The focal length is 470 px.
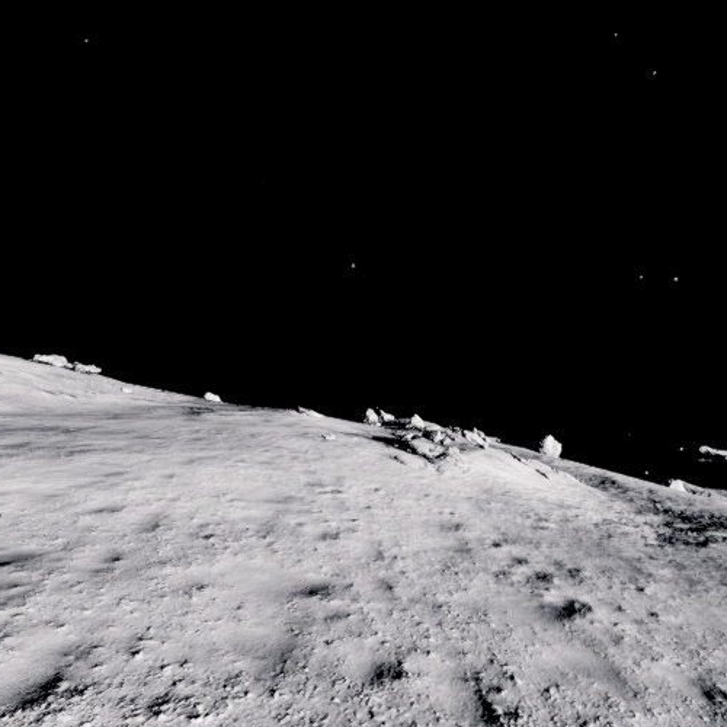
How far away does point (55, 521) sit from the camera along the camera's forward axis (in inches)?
293

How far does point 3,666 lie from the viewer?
407cm

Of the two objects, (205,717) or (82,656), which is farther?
(82,656)

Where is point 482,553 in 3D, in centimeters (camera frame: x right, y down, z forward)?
(244, 402, 1016)

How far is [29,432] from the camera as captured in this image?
41.3 feet

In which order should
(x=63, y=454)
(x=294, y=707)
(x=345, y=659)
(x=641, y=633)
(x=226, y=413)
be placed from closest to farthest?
(x=294, y=707) → (x=345, y=659) → (x=641, y=633) → (x=63, y=454) → (x=226, y=413)

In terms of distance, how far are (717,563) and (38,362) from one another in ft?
104

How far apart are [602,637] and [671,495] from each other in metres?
29.7

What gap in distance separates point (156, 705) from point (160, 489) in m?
6.31

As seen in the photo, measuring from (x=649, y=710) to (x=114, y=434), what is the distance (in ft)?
45.0

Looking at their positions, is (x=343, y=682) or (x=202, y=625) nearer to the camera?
(x=343, y=682)

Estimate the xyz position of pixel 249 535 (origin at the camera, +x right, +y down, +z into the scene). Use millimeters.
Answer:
(-2119, 3158, 8459)

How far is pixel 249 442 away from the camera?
1519 cm

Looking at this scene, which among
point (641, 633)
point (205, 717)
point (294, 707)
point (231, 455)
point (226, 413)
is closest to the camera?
point (205, 717)

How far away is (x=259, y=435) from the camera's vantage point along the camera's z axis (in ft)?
54.2

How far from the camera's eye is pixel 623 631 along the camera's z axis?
745 cm

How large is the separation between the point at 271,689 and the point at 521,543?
27.8 feet

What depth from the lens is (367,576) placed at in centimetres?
775

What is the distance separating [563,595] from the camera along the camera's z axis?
8544mm

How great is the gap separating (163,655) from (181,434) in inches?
444

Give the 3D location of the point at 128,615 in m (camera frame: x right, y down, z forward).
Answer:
(-2.70, 2.89, 5.22)

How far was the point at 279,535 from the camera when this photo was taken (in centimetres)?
875
